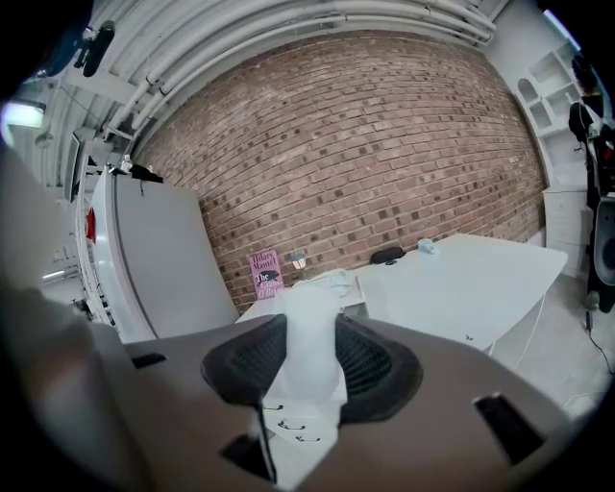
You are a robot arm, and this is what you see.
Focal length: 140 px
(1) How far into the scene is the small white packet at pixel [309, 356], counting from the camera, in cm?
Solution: 9.9 cm
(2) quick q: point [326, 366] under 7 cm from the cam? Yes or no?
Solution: no
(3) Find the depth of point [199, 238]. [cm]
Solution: 70.8 cm
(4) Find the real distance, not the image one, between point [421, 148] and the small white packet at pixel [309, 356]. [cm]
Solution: 102.3 cm
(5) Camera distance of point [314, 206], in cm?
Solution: 73.5 cm
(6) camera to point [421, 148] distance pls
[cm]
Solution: 60.6 cm
